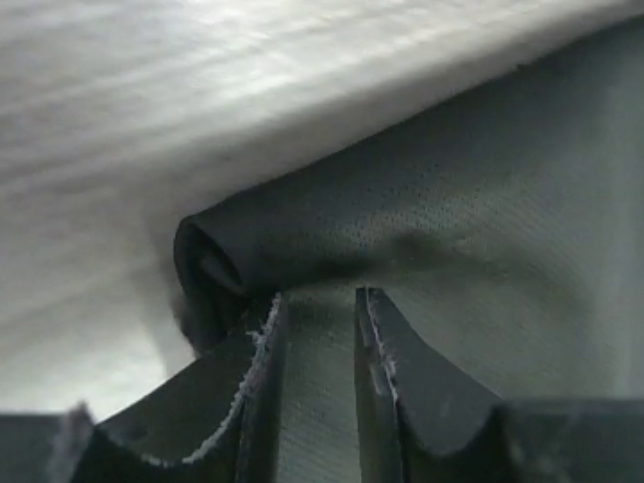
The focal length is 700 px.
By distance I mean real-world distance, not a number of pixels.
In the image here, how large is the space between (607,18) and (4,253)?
163 mm

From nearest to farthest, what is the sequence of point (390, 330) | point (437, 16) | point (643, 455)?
point (643, 455), point (390, 330), point (437, 16)

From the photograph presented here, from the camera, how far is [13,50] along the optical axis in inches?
4.45

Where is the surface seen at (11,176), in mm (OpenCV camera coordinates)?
(-53, -11, 121)

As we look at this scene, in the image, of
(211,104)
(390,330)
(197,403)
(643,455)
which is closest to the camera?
(643,455)

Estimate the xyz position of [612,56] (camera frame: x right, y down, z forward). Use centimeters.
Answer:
(7.8, -5.0, 18.3)

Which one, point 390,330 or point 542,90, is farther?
point 542,90

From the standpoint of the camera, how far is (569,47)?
0.183 metres

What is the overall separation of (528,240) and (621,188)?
0.039 m

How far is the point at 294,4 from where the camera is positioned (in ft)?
0.447

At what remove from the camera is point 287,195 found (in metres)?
0.148

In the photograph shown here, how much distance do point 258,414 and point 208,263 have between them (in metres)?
0.066

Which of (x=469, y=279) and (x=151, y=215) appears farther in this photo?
(x=469, y=279)

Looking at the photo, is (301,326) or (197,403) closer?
(197,403)

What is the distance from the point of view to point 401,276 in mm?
171

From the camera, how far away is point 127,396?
0.155 meters

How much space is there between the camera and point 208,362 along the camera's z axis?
99mm

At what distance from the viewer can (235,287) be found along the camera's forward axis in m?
0.146

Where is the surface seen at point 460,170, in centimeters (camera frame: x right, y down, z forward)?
(3.3, -1.7, 16.5)

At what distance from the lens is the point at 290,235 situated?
0.485 ft

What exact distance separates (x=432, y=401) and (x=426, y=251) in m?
0.089

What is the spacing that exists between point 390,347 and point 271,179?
0.195ft
